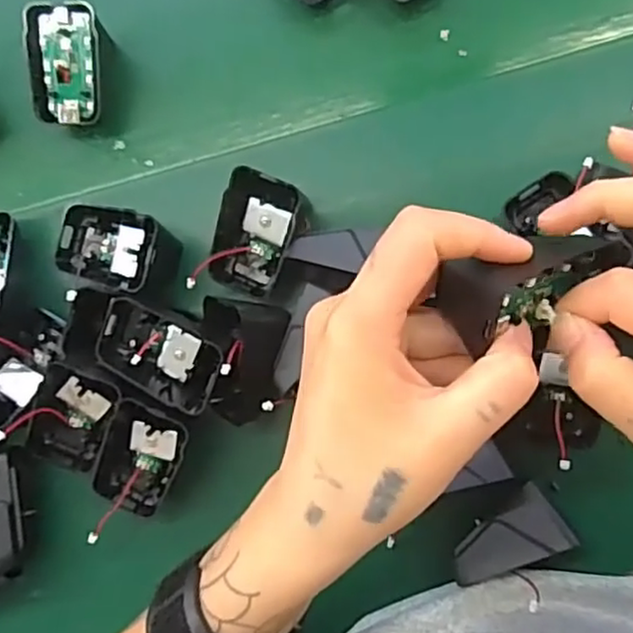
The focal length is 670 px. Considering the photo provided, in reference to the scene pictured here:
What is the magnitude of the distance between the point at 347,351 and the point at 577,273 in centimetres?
9.4

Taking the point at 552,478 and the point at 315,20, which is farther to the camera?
the point at 315,20

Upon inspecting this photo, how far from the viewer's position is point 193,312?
0.39 m

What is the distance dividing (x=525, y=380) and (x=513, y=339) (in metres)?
0.02

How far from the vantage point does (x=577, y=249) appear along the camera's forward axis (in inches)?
9.51

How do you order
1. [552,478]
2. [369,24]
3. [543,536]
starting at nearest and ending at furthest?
[543,536] < [552,478] < [369,24]

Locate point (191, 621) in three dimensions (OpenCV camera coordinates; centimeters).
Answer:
(-4.8, 11.9, 27.0)

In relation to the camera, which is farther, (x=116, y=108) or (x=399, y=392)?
(x=116, y=108)

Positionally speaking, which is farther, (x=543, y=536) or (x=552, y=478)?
(x=552, y=478)

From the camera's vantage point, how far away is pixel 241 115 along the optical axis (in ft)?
1.41

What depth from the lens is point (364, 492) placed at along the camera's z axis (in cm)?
22.8

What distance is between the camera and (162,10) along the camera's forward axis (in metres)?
0.42

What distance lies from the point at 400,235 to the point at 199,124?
256mm

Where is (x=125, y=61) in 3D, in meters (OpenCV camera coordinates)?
(-0.119, -0.161, 0.429)

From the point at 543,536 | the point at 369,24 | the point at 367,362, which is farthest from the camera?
the point at 369,24

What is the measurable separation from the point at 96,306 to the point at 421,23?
25.9 cm

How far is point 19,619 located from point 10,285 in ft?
0.67

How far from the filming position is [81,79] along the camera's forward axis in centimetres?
41.4

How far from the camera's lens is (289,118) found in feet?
1.41

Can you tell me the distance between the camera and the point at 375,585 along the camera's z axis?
0.38 m

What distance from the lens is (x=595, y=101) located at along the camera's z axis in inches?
15.53

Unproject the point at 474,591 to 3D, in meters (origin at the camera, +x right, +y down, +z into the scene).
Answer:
(0.085, 0.147, 0.359)

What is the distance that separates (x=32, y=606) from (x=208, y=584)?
211 millimetres
